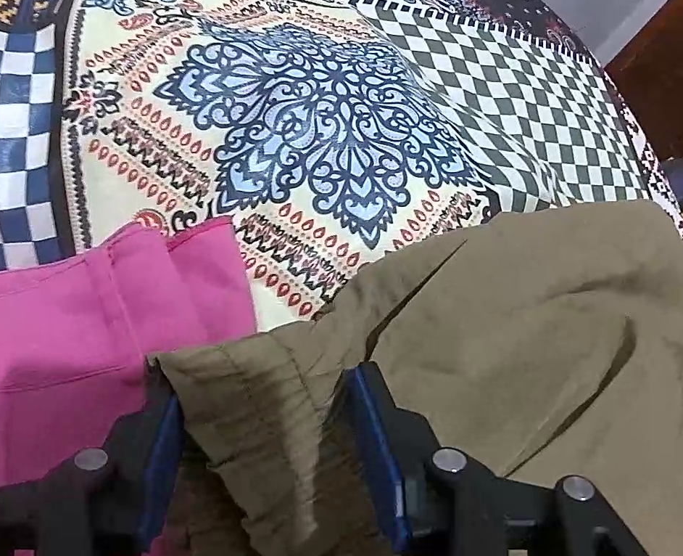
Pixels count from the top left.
Query: How far is the gathered waistband @ (263,413) to point (90,300)? Answer in a sentence.
Result: The segment joining the gathered waistband @ (263,413) and point (90,300) has a length of 6.8 cm.
Query: From where the camera stands, is the patterned bedspread @ (308,101) or point (148,331) closer? Answer in a sentence.
Result: For the patterned bedspread @ (308,101) versus point (148,331), closer to the camera is point (148,331).
Query: Estimate depth: point (531,404). Tell me briefly.
Result: Looking through the camera, point (531,404) is about 15.0 cm away.
Query: Are the camera and point (417,276) less than 40 cm apart?
Result: yes
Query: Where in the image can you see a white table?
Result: I can't find the white table in this picture.
